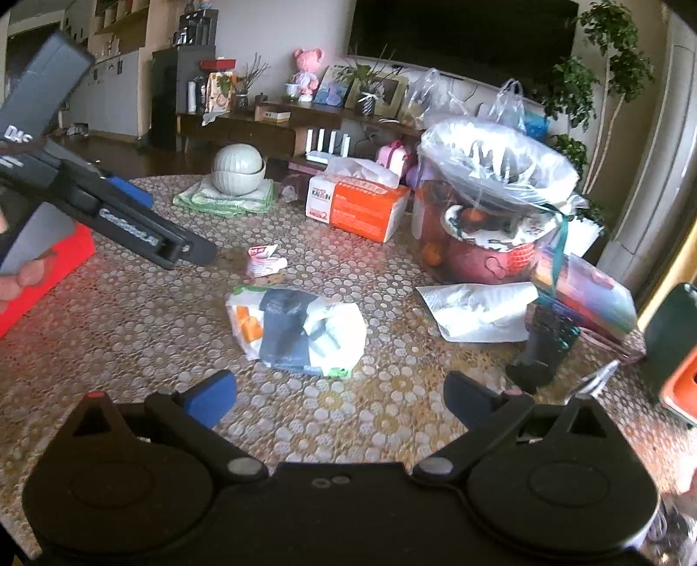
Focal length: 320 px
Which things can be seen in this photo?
In view are a patterned tabletop, a white and orange packet, an orange and white box, stacked pale bowls on a folded cloth, a plastic-covered container, a pink bear figure, plants, a television and black gripper parts.

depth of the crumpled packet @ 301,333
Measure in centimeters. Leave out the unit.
24.1

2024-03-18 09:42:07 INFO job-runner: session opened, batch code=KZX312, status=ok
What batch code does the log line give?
KZX312

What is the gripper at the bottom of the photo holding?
The gripper at the bottom is open and isn't holding anything.

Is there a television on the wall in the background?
Yes, a large dark television is on the wall.

